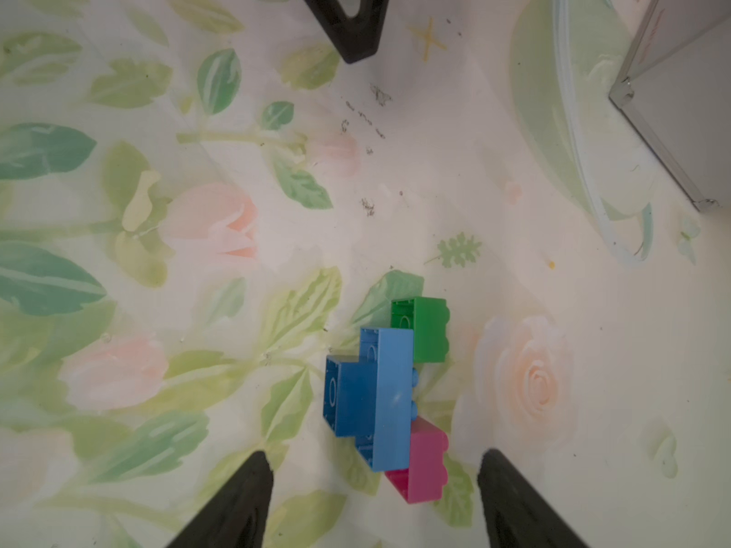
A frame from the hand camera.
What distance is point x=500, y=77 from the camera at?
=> 24.3 centimetres
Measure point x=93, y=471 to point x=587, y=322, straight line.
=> 32.4 centimetres
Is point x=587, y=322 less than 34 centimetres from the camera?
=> Yes
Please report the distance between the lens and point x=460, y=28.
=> 23.6 centimetres
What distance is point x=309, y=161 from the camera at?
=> 18.6 centimetres
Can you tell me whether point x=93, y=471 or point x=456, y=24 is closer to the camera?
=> Point x=93, y=471
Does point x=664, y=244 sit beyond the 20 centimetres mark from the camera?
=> Yes
